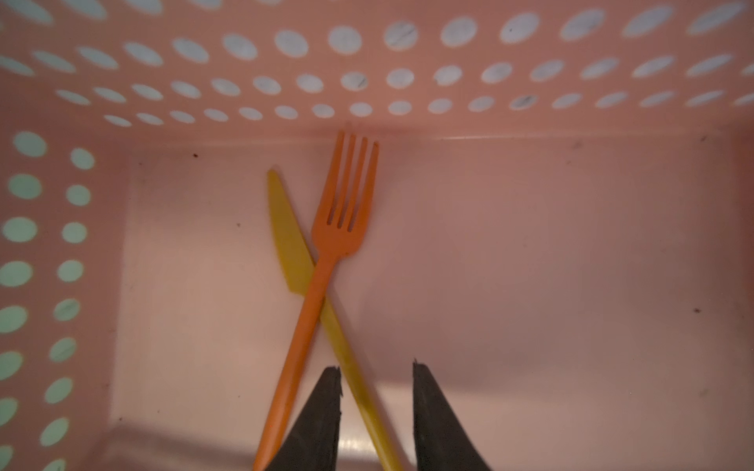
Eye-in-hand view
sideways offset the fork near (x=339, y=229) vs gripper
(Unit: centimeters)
Should be 1.3cm left.

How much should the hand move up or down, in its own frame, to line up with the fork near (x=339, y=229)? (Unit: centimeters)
It's 3.6cm up in the gripper's frame.

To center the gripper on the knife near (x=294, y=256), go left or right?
left

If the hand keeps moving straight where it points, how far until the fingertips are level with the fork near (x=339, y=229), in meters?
That'd be 0.039m.

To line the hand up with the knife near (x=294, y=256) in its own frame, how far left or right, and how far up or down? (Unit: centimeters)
It's 3.3cm left and 2.6cm up.

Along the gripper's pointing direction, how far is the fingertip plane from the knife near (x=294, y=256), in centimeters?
It's 3.6cm.

